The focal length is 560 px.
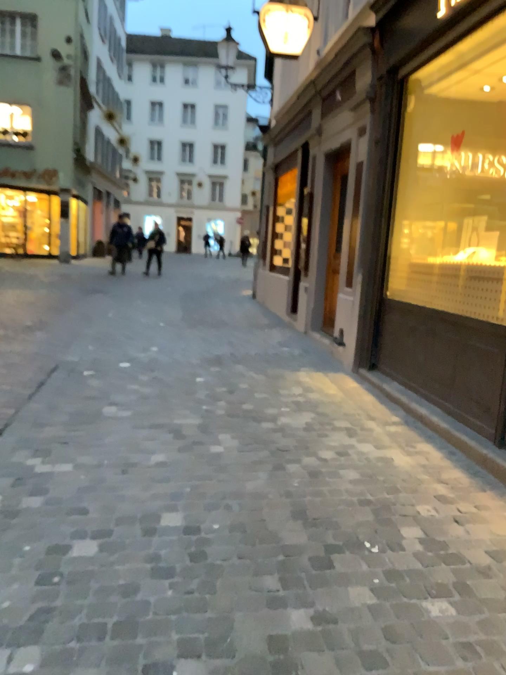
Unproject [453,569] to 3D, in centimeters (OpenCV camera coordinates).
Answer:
(78, 92, 218)

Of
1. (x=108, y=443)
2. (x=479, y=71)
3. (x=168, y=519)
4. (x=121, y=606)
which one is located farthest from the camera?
(x=479, y=71)

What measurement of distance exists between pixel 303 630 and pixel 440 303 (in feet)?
9.65

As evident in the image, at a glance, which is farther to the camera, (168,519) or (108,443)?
(108,443)

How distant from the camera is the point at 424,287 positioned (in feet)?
15.0

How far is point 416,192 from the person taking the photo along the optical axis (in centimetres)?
454

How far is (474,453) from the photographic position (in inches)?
129

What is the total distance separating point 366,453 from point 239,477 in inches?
32.3

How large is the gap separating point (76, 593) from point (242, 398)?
245 cm

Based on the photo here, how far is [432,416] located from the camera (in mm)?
3910

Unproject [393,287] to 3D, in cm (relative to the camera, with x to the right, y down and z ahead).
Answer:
(121, -37, 484)

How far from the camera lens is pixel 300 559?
86.4 inches

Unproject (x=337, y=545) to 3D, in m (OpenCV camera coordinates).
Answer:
(0.35, 0.88, 2.30)

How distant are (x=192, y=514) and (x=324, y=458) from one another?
956 mm

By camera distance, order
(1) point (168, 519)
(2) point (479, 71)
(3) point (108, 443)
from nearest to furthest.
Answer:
(1) point (168, 519) → (3) point (108, 443) → (2) point (479, 71)

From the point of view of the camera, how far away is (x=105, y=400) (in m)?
4.11

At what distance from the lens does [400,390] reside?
4.53 m

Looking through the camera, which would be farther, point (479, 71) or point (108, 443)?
point (479, 71)

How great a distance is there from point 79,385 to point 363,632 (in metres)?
3.22

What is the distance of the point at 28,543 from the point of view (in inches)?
88.5

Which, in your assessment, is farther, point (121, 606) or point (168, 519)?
point (168, 519)

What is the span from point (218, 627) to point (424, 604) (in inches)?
28.5

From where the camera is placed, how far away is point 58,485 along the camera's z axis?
109 inches
